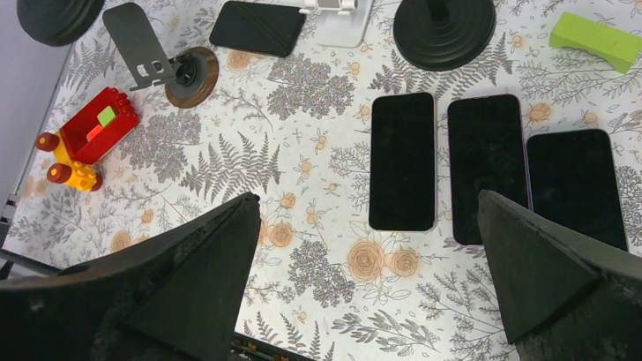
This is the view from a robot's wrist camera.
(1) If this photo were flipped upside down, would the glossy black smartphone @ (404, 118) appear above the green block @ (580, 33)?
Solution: Yes
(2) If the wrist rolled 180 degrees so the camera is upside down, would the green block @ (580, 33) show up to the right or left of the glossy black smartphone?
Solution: Left
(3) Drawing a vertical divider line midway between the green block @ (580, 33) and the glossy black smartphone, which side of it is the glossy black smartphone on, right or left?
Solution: Left
